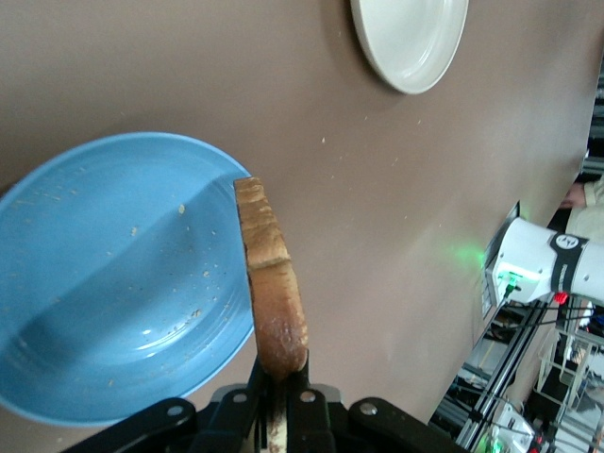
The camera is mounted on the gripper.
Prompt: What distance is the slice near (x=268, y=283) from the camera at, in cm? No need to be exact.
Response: 12

